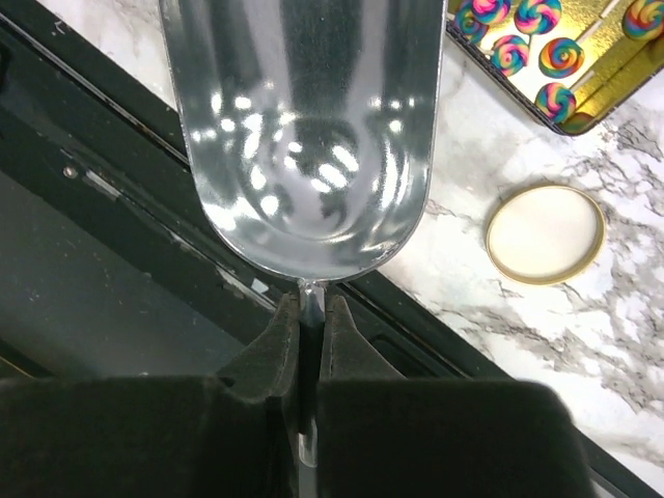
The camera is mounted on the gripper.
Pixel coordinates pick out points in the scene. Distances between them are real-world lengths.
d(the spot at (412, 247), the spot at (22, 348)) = 49 cm
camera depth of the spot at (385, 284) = 37 cm
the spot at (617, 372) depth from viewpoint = 36 cm
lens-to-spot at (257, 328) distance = 41 cm
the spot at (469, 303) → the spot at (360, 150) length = 29 cm
